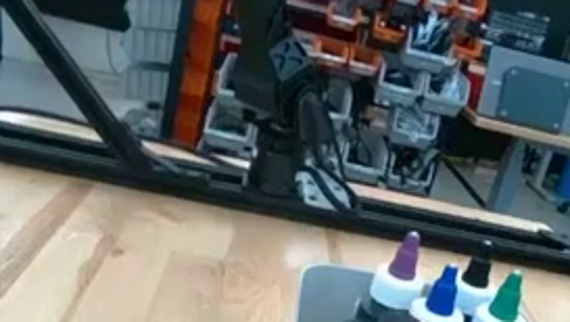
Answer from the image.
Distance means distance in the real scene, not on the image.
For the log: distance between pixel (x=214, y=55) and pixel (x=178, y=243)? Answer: ~2.02 m
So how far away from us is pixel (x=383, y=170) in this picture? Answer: ~2.34 m
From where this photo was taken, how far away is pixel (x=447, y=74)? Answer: ~2.23 m
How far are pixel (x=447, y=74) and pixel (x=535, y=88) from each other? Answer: ~0.31 m
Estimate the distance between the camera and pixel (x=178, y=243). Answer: ~0.59 m
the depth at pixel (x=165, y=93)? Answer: ~2.69 m
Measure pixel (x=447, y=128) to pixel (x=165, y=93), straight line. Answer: ~1.09 m
